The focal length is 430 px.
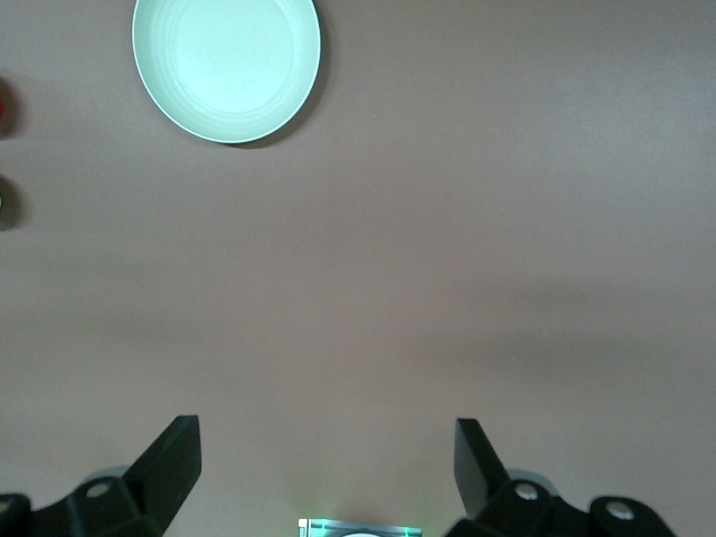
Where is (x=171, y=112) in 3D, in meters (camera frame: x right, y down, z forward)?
(-0.235, -0.196, 0.535)

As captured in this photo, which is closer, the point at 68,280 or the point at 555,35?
the point at 555,35

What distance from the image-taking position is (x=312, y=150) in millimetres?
555

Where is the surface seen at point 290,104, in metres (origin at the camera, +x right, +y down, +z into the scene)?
(-0.087, -0.204, 0.532)

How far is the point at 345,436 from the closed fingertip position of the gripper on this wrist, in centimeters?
50.5

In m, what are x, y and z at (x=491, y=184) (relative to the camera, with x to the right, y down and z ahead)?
(0.167, -0.110, 0.551)

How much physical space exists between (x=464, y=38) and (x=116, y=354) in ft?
2.09

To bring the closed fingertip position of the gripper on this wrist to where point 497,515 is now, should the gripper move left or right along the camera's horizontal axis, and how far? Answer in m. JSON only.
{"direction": "right", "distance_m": 0.041}

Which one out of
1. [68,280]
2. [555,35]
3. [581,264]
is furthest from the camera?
[68,280]

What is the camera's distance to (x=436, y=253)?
57.3 cm

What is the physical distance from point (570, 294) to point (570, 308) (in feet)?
0.06

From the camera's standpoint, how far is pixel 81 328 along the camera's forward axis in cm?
62.2

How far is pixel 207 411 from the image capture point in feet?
2.09

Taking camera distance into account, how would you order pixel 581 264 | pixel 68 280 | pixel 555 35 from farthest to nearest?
1. pixel 68 280
2. pixel 581 264
3. pixel 555 35

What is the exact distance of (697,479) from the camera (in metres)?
0.61

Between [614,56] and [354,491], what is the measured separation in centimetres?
68.5

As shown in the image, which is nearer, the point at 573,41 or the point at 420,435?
the point at 573,41

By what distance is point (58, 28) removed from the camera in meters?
0.54

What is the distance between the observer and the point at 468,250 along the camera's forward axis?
0.57 m

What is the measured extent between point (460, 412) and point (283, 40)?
0.55m

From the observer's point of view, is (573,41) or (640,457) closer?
(573,41)

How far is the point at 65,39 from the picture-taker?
0.54 metres

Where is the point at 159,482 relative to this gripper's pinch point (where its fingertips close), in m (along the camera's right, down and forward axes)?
(-0.045, -0.001, -0.045)

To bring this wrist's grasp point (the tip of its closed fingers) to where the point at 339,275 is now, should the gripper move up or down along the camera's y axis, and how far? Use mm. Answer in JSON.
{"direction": "up", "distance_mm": 52}

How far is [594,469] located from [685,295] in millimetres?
276

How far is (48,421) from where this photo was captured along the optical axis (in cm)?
65.6

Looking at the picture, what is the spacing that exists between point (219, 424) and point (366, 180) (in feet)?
1.36
